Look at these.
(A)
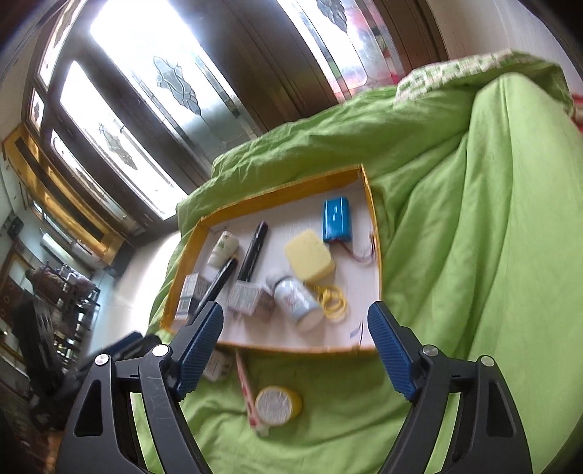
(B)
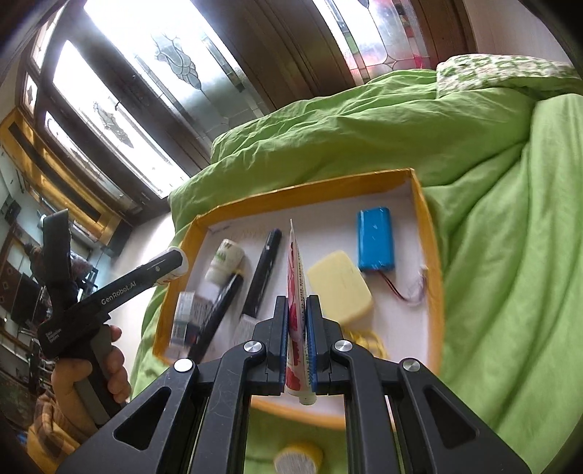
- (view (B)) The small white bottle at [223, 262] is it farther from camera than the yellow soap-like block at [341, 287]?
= yes
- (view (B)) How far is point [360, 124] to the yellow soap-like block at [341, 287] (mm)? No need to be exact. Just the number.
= 193
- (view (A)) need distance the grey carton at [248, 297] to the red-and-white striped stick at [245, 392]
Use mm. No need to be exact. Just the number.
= 106
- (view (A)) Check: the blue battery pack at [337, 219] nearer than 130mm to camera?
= no
